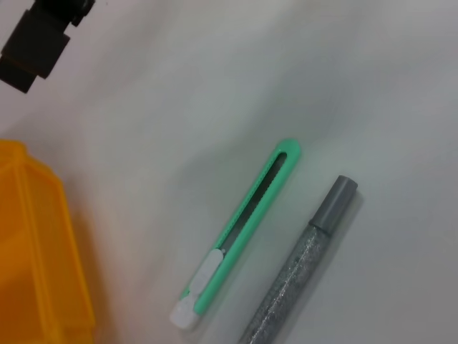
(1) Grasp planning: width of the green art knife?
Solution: 1.6 cm
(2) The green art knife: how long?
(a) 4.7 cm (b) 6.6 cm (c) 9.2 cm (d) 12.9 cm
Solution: (d)
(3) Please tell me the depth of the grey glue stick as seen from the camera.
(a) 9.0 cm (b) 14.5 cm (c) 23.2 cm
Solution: (c)
